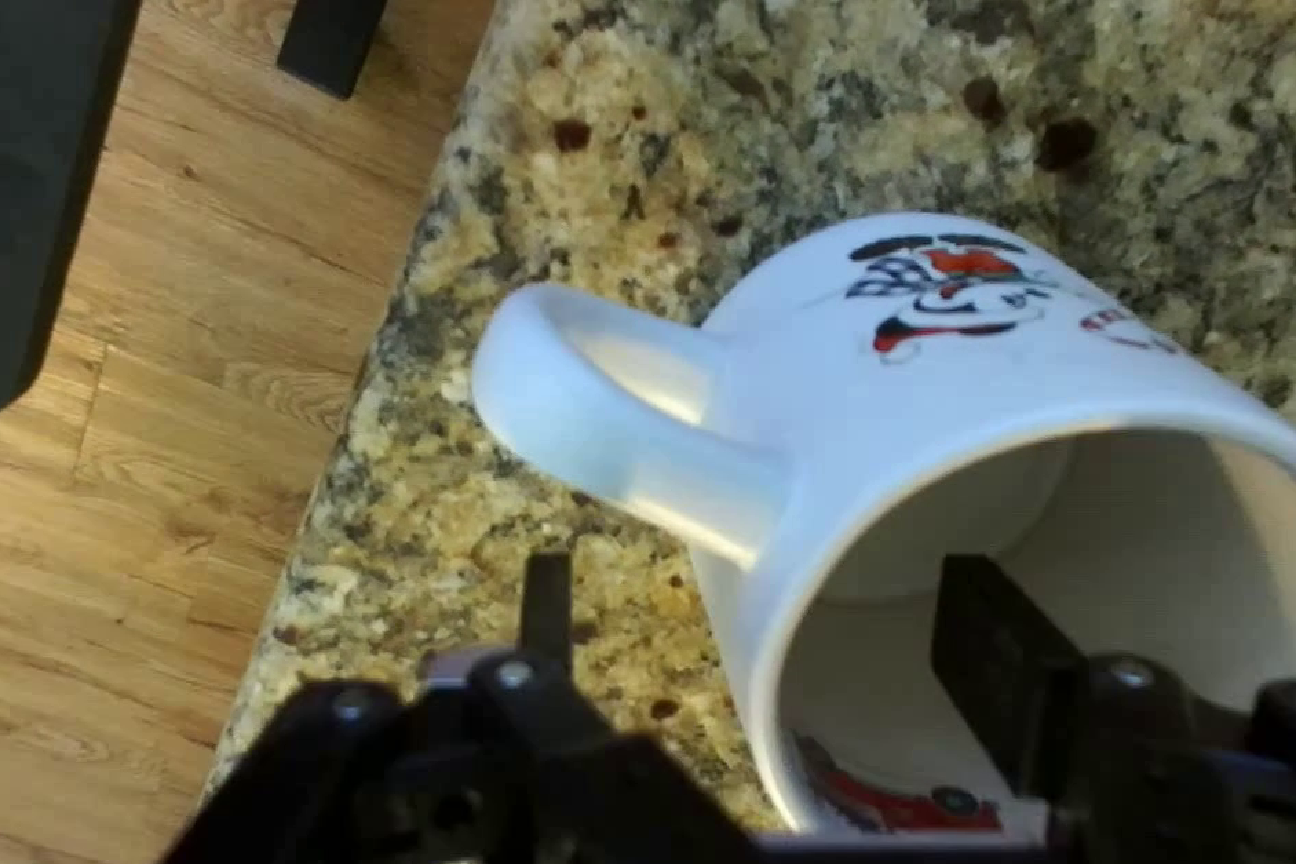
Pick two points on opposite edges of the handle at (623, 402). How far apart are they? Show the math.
Real size ≈ 5.0 cm
Endpoints: (485, 336), (783, 480)
Size in pixels = sqrt((783 - 485)^2 + (480 - 336)^2) = 331 px
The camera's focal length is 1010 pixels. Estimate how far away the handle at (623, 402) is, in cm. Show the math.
Distance from the camera = focal length * real size / size in pixels = 1010 * 5.0 / 331 = 15.3 cm
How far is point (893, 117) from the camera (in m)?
0.21
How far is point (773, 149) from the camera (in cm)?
21.0
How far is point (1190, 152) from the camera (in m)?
0.21
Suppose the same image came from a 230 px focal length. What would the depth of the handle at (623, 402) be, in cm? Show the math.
Distance from the camera = focal length * real size / size in pixels = 230 * 5.0 / 331 = 3.5 cm
